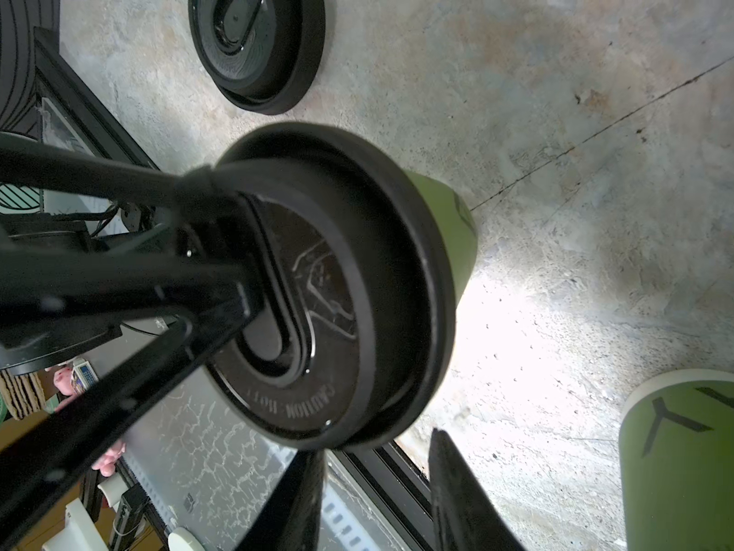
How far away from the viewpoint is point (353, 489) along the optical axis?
25.6cm

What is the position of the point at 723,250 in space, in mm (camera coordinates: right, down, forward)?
(141, -9, 118)

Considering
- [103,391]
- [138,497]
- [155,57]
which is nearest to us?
[103,391]

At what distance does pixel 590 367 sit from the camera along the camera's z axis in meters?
0.152

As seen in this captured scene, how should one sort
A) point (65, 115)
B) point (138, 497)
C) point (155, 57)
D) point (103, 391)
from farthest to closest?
1. point (138, 497)
2. point (65, 115)
3. point (155, 57)
4. point (103, 391)

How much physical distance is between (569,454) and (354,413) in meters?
0.162

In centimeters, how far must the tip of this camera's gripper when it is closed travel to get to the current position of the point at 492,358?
10.7

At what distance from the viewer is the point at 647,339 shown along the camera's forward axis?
137mm

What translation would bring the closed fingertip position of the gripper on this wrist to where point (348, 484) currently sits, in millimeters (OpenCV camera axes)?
(-17, 112, 163)

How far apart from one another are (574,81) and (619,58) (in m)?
0.016

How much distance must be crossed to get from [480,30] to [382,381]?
0.157 metres

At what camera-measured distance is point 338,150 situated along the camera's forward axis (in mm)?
70

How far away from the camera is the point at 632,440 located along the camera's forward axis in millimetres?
120

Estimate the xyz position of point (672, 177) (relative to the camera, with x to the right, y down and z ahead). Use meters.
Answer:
(0.123, -0.037, 0.120)

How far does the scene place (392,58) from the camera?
16.5cm

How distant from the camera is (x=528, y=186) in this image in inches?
5.78

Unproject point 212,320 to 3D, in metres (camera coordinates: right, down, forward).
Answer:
(-0.035, 0.010, 0.071)

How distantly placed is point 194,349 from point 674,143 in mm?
179

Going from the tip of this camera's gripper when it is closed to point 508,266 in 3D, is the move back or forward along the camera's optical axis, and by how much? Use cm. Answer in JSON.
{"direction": "forward", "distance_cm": 6.5}

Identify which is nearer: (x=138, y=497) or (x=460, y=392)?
(x=460, y=392)

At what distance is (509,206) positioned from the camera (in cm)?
15.3

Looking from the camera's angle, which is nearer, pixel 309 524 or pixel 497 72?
pixel 309 524

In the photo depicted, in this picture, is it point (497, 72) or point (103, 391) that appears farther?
point (497, 72)

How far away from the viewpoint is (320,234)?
0.064 m

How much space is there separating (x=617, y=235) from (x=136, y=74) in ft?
1.246

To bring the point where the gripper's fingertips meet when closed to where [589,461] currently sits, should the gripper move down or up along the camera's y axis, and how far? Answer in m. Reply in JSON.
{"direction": "down", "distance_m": 0.043}

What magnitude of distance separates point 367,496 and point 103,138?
1.360ft
